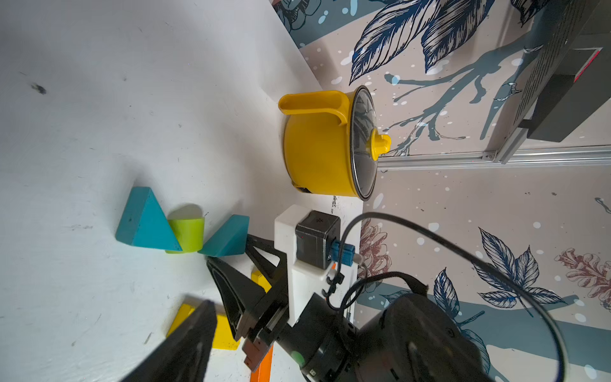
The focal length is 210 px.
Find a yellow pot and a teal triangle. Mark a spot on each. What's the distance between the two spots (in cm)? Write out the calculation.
Yellow pot: pixel (334, 142), depth ≈ 30.1 cm
Teal triangle: pixel (143, 229), depth ≈ 15.9 cm
Gap in the image plane ≈ 18.4 cm
Depth gap = 30.1 − 15.9 = 14.2 cm
Total distance = √(gap in the image plane² + depth gap²) = √(18.4² + 14.2²) = 23.2 cm
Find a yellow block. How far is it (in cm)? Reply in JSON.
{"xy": [223, 341], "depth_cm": 24.1}
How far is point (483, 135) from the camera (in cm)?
63.5
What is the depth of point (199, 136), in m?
0.228
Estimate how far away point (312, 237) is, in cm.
15.4
